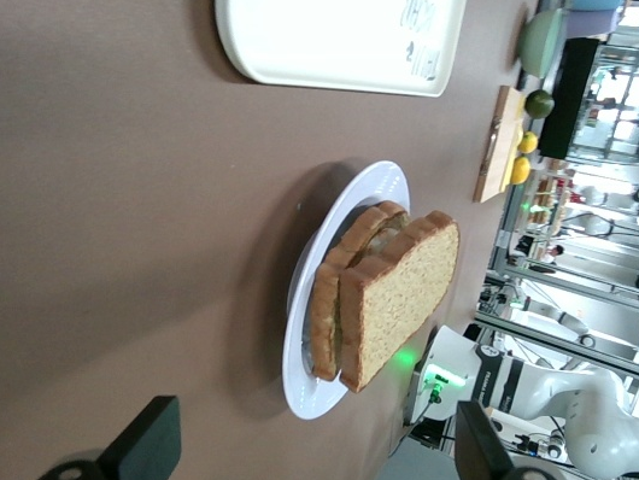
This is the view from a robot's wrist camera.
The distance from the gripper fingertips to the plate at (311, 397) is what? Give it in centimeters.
21.5 centimetres.

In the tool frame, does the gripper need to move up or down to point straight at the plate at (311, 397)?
Down.

